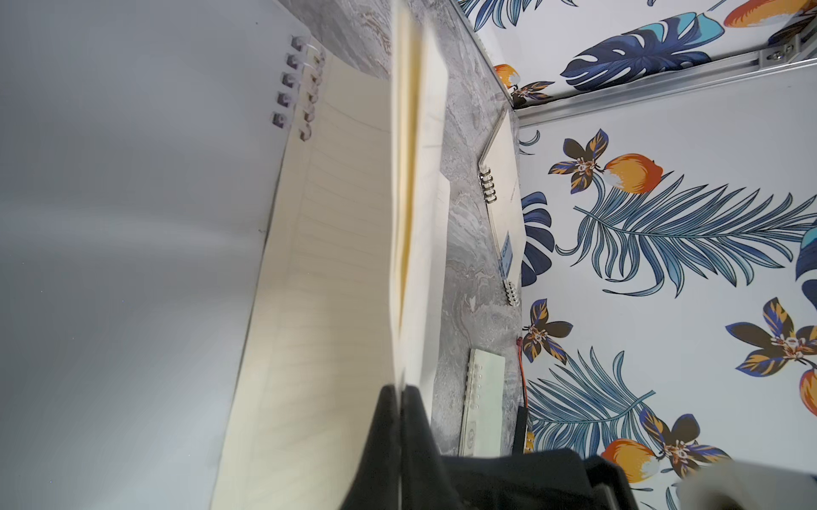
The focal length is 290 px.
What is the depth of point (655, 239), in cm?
53.2
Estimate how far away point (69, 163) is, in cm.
7.9
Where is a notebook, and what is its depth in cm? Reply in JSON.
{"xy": [498, 162], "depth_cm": 42.8}
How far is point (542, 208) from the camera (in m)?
0.643
